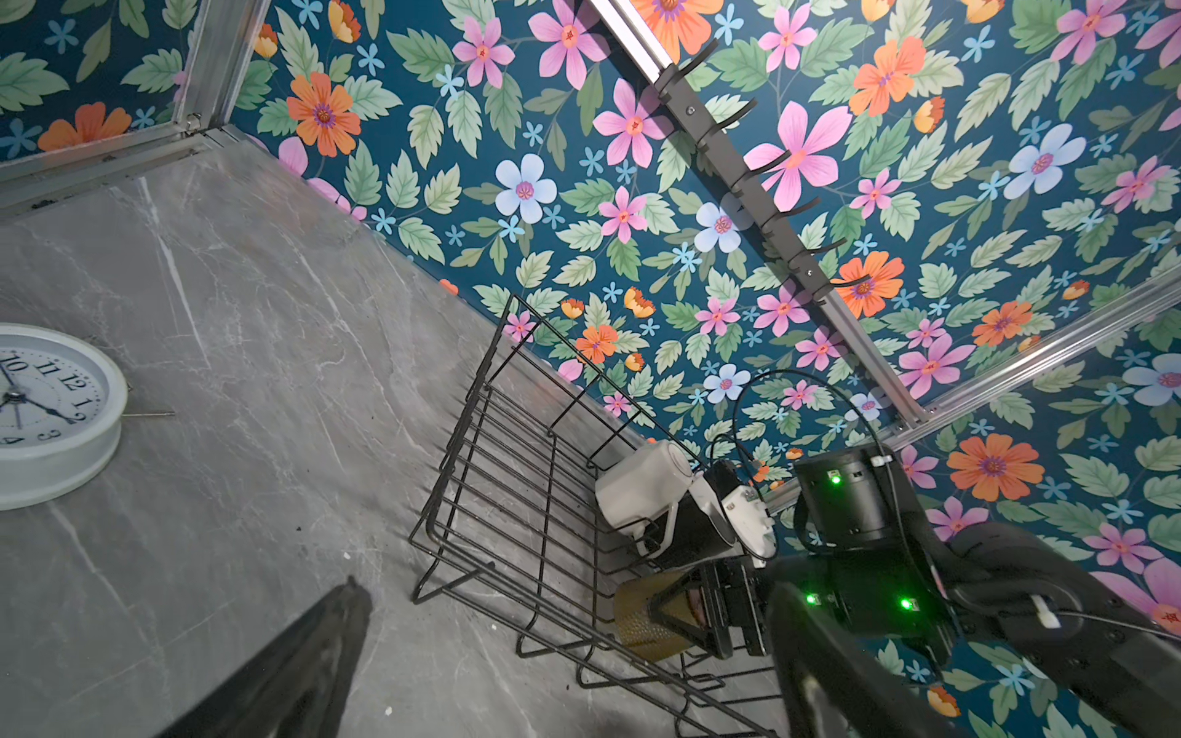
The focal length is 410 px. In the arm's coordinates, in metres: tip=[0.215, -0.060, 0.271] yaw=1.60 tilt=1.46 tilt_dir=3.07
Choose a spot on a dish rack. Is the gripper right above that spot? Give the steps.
Dish rack: at (514, 534)
Spot straight below the gripper: below the image
Offset right in the image: about 0.164 m
Offset up in the image: about 0.227 m
Image right, in the arm's axes = (cos(yaw), sin(yaw)) = (cos(1.60), sin(1.60)) = (-0.029, 1.000)
Image up, in the arm's axes = (-sin(yaw), cos(yaw)) = (-1.000, -0.029)
Move = offset right * image right + offset up * image up = 0.164 * (-0.029, 1.000) + 0.227 * (-1.000, -0.029) = (-0.232, 0.157) m
Goal = tip + move = (0.215, -0.060) + (-0.232, 0.157) = (-0.017, 0.097) m
Length of the move = sqrt((-0.232)^2 + 0.157^2) = 0.280 m
Lined up (within 0.02 m)? 0.280 >= 0.02, so no
